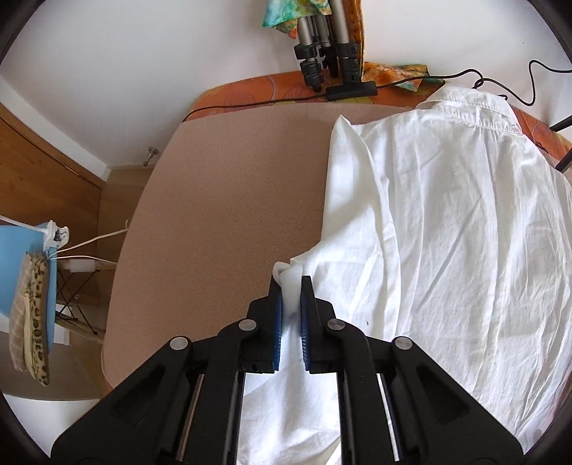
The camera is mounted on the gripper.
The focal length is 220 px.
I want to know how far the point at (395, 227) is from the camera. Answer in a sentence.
I'd estimate 16.8 cm.
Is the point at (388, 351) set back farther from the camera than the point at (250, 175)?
Nope
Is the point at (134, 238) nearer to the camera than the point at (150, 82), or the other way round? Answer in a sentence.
The point at (134, 238) is closer to the camera.
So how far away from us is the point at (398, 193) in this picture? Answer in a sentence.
It's about 17.7 cm away.
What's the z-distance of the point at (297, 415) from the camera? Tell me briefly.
Close to 12.2 cm.
